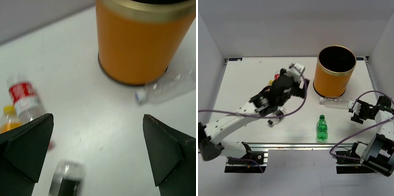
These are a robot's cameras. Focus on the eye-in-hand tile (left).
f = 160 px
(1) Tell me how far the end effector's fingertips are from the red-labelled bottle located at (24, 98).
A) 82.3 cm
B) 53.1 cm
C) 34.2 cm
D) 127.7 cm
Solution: C) 34.2 cm
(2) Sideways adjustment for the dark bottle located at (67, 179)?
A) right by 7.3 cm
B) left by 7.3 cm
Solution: B) left by 7.3 cm
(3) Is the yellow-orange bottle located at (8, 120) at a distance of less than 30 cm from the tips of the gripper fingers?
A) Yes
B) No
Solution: B) No
